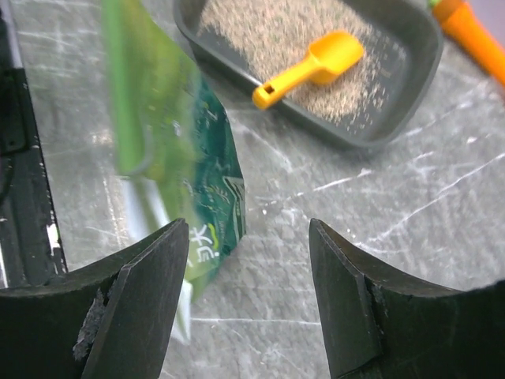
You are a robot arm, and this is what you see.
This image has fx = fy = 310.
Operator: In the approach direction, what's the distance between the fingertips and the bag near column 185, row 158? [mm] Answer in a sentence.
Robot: Along where the gripper points, the separation between its tips and the bag near column 185, row 158 is 107 millimetres.
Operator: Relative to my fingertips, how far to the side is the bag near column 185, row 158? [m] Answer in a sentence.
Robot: With respect to the gripper tips, the lateral displacement of the bag near column 185, row 158 is 0.057 metres to the left.
